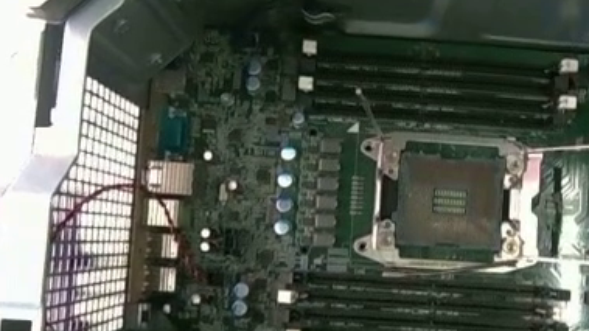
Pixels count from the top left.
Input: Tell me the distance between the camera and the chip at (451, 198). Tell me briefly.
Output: Maybe 13.6 in.
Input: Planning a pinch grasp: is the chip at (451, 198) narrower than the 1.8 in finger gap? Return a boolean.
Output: False
